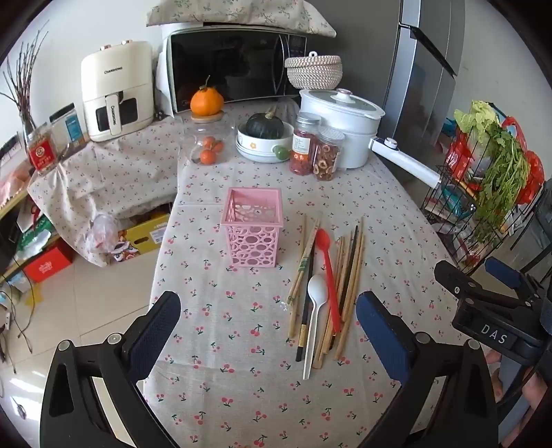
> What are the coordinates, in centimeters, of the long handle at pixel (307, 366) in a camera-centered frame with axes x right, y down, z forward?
(4.8, 17.0, 22.7)
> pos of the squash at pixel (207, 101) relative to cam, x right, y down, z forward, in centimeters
(-14.2, -30.1, 40.5)
